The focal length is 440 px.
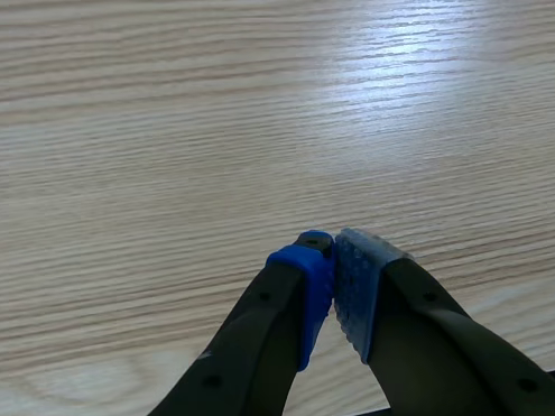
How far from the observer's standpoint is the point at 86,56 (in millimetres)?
164

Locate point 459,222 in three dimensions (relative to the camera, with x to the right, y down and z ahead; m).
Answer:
(0.069, 0.005, 0.163)

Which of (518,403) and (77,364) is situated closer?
(518,403)

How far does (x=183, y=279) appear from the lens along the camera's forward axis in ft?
0.50

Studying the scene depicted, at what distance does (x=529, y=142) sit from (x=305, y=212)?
3.72 inches

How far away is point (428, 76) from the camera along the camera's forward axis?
0.564ft

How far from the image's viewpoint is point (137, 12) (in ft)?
0.55

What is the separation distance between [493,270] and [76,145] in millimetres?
159

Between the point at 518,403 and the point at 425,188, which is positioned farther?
the point at 425,188

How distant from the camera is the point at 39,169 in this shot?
0.16 m

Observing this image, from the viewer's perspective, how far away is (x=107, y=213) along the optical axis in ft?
0.51

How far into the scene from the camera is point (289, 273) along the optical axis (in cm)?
10.0

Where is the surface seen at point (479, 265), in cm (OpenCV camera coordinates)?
(7.6, 2.2, 16.1)

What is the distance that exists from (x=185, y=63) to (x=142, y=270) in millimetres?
77

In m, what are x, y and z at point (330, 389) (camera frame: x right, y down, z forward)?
(0.018, 0.064, 0.151)

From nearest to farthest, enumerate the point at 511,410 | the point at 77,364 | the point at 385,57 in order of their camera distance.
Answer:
the point at 511,410
the point at 77,364
the point at 385,57

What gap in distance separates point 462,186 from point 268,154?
75mm

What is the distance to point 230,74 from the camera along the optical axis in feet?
0.55

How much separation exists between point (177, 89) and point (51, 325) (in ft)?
0.30

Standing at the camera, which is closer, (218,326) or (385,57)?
(218,326)

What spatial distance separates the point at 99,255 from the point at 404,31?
0.465 feet

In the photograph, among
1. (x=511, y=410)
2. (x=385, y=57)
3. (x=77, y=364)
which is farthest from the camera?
(x=385, y=57)

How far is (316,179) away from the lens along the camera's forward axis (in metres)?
0.16
